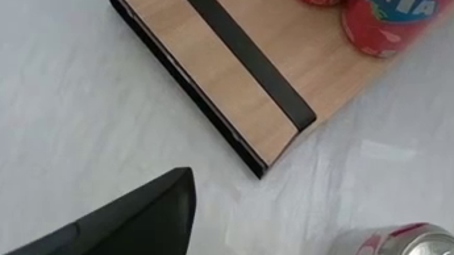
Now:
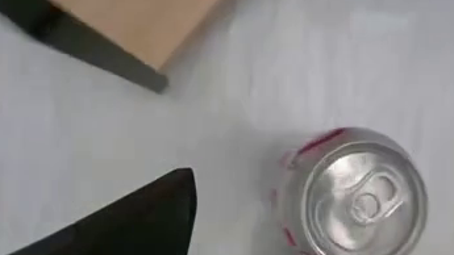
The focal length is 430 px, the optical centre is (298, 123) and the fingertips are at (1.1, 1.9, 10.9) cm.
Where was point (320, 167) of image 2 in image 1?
[408, 248]
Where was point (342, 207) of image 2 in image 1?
out of view
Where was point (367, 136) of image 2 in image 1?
[438, 228]
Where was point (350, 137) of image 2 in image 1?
[426, 229]
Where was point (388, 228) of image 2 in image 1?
out of view
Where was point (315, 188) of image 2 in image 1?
out of view
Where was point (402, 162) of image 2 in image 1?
out of view
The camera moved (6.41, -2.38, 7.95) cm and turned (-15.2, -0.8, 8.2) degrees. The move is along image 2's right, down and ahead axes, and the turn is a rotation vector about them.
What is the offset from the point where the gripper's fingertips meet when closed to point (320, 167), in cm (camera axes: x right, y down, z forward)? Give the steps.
Same point in image 1: (408, 248)
Lens distortion: small
Without the rotation = (408, 248) rotated by (15.2, 0.8, -8.2) degrees = (419, 115)
Shift in x = 419 - 320 = 99 px
Pixels from centre = 419 - 298 = 121 px
Depth = (focal length * move right - pixels from centre * move ahead) / shift = (430 * 6.41 - 121 * 7.95) / 99 = (2756.3 - 961.95) / 99 = 1794.35 / 99 = 18.1 cm
Right of the camera = (x - centre x) * depth / focal length = (320 - 298) * 18.1 / 430 = 0.9 cm
Down from the camera = (y - centre y) * depth / focal length = (167 - 123) * 18.1 / 430 = 1.9 cm
Offset = (right, down, depth) - fingertips = (0.9, 1.9, 18.1) - (1.1, 1.9, 10.9) = (-0.2, 0.0, 7.2) cm
Between the fingers? no
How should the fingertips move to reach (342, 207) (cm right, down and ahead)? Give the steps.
Same point in image 1: out of view, so can't triangulate
Estimated depth ≈ 17.8 cm
Right of the camera = (x - centre x) * depth / focal length = (342 - 298) * 17.8 / 430 = 1.8 cm
Down from the camera = (y - centre y) * depth / focal length = (207 - 123) * 17.8 / 430 = 3.5 cm
Offset = (right, down, depth) - fingertips = (1.8, 3.5, 17.8) - (1.1, 1.9, 10.9) = (0.7, 1.6, 6.9) cm
Between the fingers? no
